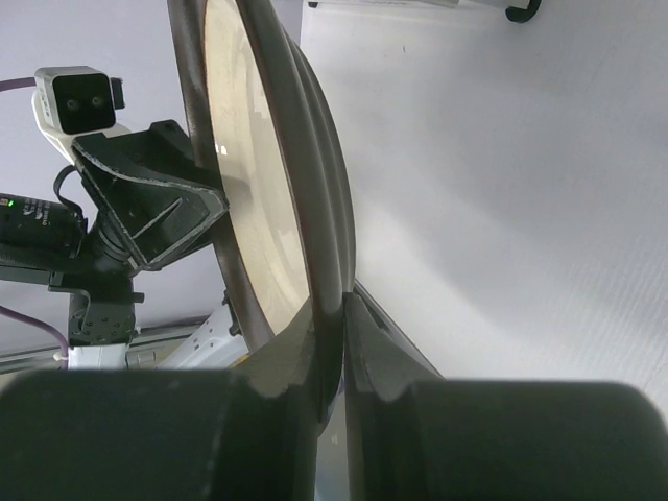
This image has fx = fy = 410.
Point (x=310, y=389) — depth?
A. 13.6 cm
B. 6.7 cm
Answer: B
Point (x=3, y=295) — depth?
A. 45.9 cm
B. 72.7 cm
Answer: B
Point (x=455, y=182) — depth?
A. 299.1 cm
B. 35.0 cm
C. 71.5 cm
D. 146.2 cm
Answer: B
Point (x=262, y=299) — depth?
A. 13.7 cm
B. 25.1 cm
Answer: B
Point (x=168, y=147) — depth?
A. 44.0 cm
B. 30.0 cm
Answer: B
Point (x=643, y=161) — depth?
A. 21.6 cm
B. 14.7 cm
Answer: A
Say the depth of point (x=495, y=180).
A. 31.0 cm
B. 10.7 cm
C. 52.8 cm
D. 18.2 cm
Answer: A
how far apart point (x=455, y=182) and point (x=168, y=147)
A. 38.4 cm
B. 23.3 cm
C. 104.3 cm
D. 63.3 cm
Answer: B
